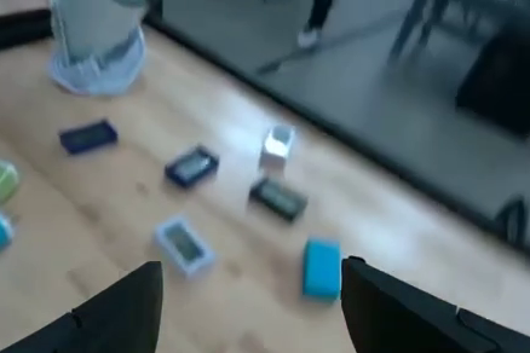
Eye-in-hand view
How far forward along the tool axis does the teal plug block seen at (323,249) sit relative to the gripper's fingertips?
27.8 centimetres along the approach axis.
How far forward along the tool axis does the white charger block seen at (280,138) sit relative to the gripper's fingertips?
44.1 centimetres along the approach axis.
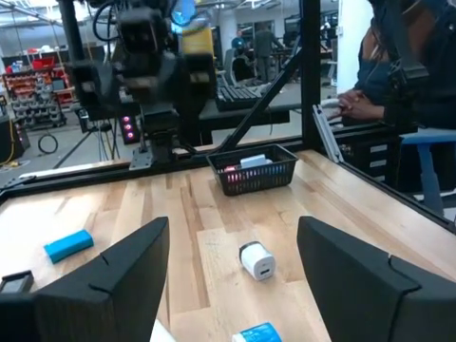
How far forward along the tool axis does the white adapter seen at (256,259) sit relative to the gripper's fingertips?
19.5 centimetres along the approach axis.
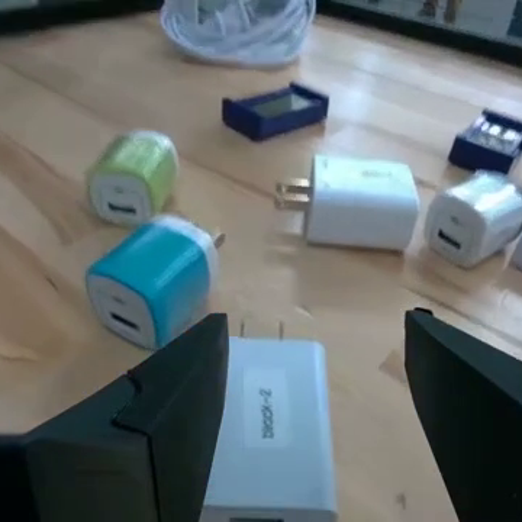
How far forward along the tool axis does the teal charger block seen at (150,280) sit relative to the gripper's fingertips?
3.6 centimetres along the approach axis.
